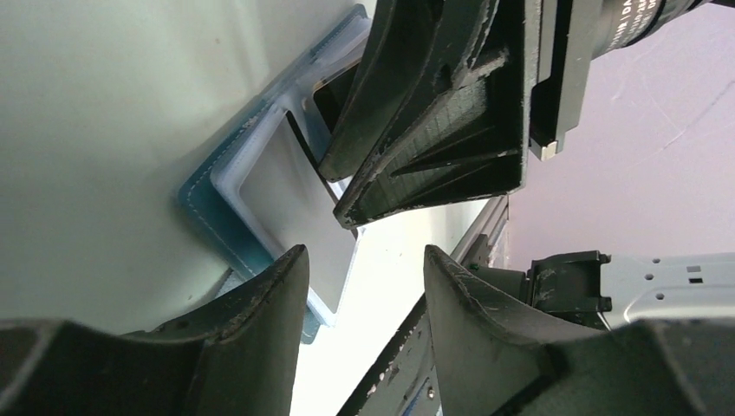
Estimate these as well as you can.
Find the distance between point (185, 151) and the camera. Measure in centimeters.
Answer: ~12.5 centimeters.
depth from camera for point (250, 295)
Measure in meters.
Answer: ~0.093 meters.
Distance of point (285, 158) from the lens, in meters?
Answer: ~0.155 meters.
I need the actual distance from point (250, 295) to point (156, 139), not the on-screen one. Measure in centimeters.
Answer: ~6.2 centimeters.
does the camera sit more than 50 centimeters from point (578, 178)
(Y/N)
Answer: Y.
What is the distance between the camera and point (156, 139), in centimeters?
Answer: ~11.6 centimeters.
